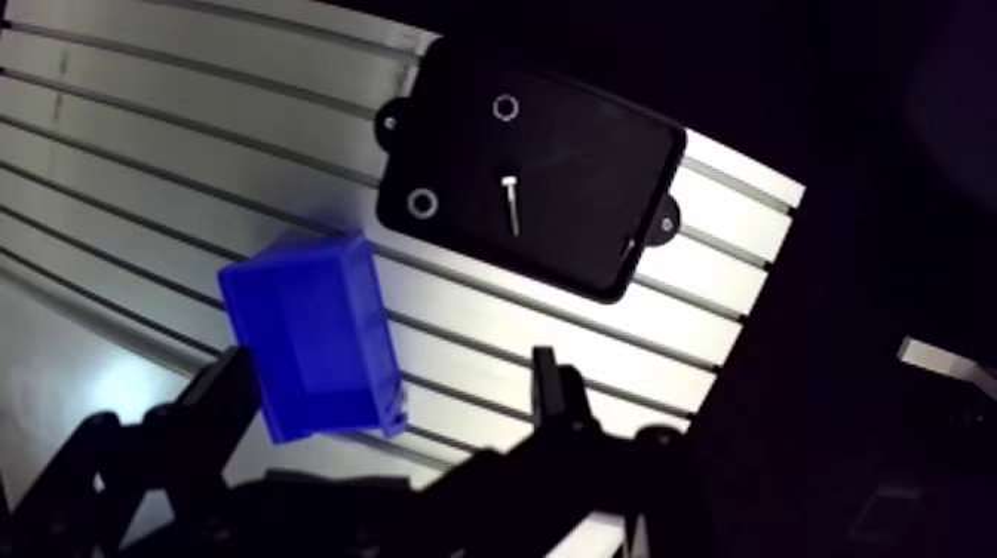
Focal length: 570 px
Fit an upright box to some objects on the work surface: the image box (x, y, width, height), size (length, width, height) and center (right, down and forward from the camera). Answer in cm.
- black plastic tray: [375, 40, 310, 261], [22.8, 15.0, 1.6], [2.2, -7.9, 41.4] cm

